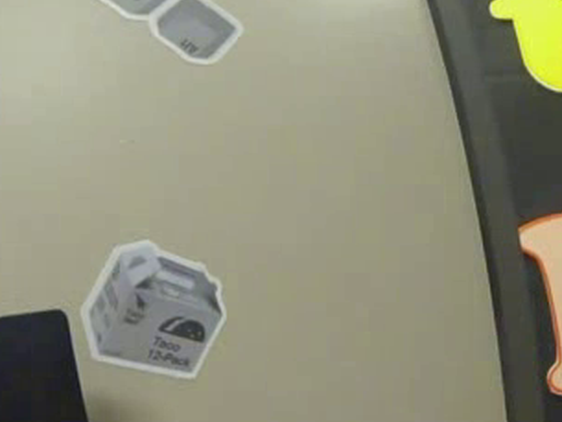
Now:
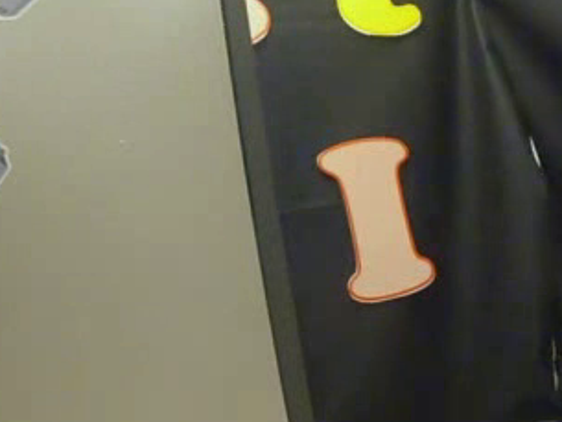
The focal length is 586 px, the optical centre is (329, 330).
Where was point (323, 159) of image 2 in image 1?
[522, 235]
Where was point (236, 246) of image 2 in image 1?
[496, 409]
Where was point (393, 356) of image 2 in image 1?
out of view
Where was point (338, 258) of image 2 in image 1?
[540, 345]
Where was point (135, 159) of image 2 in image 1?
[370, 300]
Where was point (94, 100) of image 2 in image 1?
[311, 218]
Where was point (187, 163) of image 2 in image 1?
[436, 303]
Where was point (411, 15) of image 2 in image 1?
out of view
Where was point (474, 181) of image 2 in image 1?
out of view
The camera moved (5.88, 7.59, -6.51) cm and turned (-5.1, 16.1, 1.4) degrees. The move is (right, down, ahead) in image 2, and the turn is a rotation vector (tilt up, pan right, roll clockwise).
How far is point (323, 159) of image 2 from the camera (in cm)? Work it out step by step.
Same point in image 1: (522, 235)
Lens distortion: too large to triangulate
Depth by eye ≈ 93.8 cm
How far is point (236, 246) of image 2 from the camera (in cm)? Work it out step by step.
Same point in image 1: (496, 409)
Lens distortion: too large to triangulate
Depth by eye ≈ 35.4 cm
